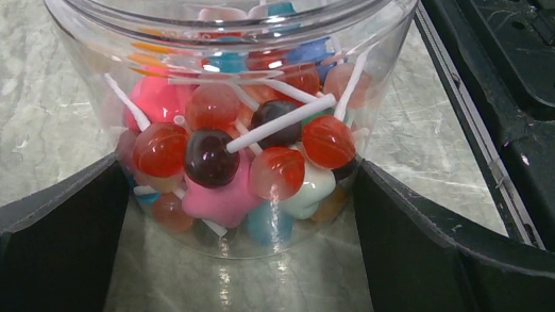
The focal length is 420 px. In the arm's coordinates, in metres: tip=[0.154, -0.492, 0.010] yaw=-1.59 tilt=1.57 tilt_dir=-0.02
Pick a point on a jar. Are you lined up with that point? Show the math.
Jar: at (232, 17)
Spot straight below the gripper: (244, 178)
Error right in the picture ≈ 0.003 m
Error up in the picture ≈ -0.027 m (as if seen from straight overhead; perspective puts the point's pixel above the landing spot)
Picture right, in the arm's axes = (cos(yaw), sin(yaw)) = (cos(-1.59), sin(-1.59)) = (-0.019, -1.000)
Picture up, in the arm's axes = (-sin(yaw), cos(yaw)) = (1.000, -0.019)
Move = error right × picture right + error up × picture up = 0.003 × (-0.019, -1.000) + (-0.027) × (1.000, -0.019) = (-0.027, -0.002) m
Target = tip + move = (0.154, -0.492) + (-0.027, -0.002) = (0.127, -0.494) m
Length of the move = √((-0.027)² + (-0.002)²) = 0.027 m
Lined up (within 0.02 m)? 0.027 ≥ 0.02, so no
